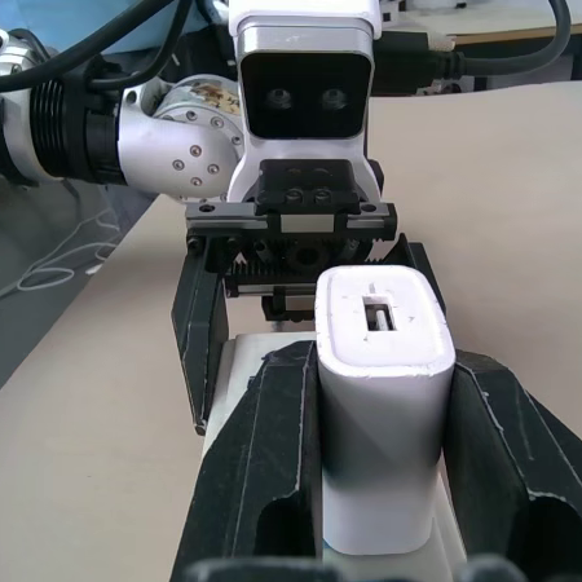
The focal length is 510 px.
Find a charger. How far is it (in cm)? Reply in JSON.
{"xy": [382, 382], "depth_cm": 7.9}
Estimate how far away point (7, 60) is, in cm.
24.6
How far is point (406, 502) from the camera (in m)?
0.09
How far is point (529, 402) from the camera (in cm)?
7.2
